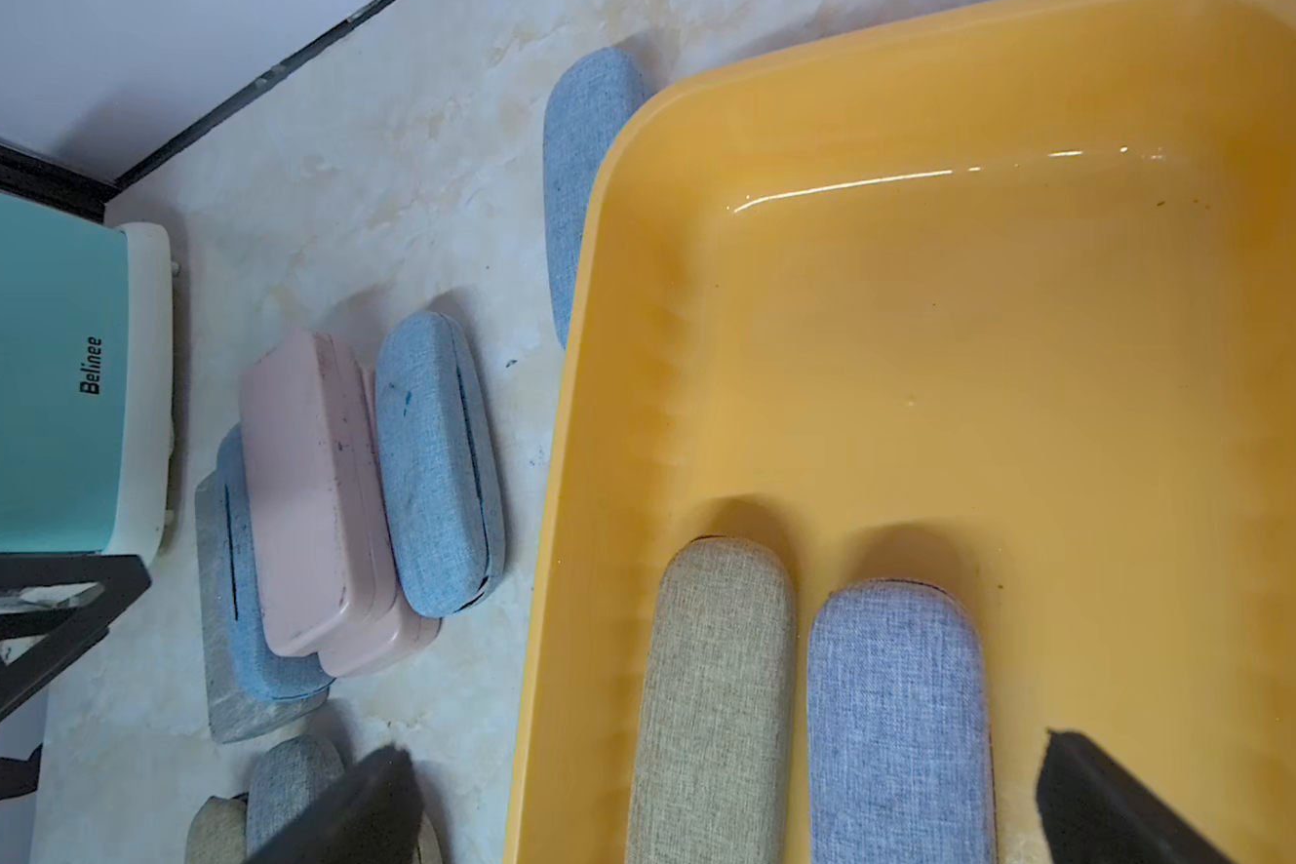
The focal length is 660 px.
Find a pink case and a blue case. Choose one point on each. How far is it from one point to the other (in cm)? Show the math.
Pink case: pixel (314, 480), depth ≈ 35.2 cm
Blue case: pixel (444, 508), depth ≈ 33.9 cm
Difference across the image ≈ 7.6 cm
Depth difference = 35.2 − 33.9 = 1.3 cm
Straight-line distance = √(difference across the image² + depth difference²) = √(7.6² + 1.3²) = 7.7 cm
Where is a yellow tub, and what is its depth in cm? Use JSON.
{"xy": [983, 333], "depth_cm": 26.5}
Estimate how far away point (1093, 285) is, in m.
0.250
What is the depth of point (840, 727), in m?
0.227
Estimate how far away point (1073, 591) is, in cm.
23.6
